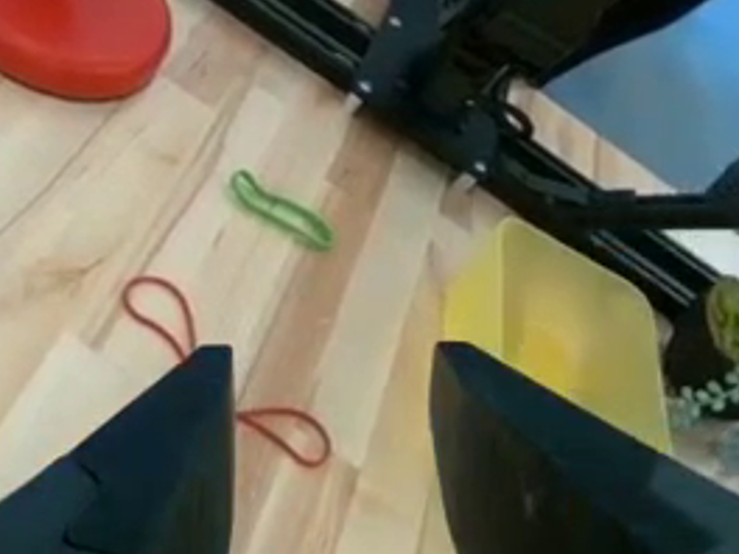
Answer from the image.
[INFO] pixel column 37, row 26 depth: 0.517m
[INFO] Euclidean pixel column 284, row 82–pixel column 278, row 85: 0.008m
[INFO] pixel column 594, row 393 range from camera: 0.648m
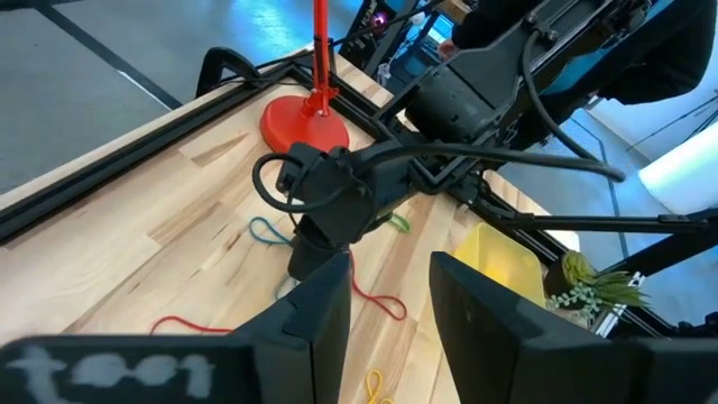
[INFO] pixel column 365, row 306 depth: 0.468m
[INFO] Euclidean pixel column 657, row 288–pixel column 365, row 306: 3.209m
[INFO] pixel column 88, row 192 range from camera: 0.388m
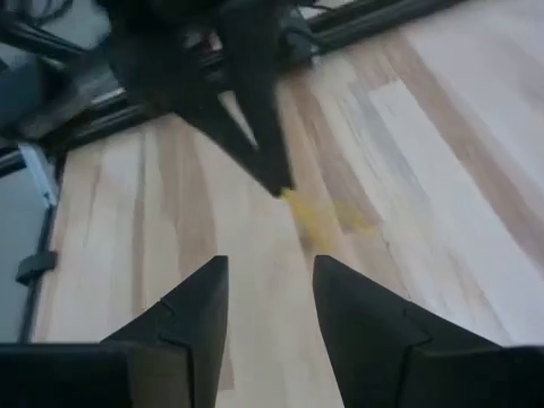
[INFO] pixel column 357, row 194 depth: 0.395m
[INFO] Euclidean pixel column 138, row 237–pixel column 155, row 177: 0.092m
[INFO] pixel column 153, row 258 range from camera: 0.411m
